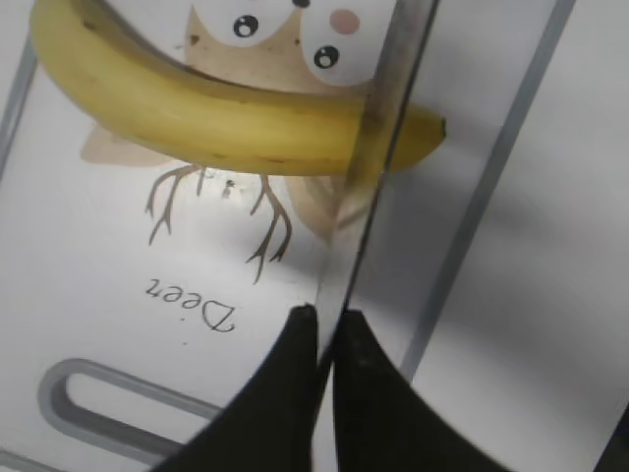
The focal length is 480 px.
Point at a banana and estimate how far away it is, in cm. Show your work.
Pixel: (201, 120)
Edge pixels: (32, 39), (349, 159)
Apparent size = sqrt((349 - 32)**2 + (159 - 39)**2) = 339 px
True size ~ 14.2 cm
Depth = focal length * true size / apparent size = 480 * 14.2 / 339 = 20.1 cm
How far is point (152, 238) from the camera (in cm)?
24.0
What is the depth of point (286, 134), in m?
0.19
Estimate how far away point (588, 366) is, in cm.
25.0
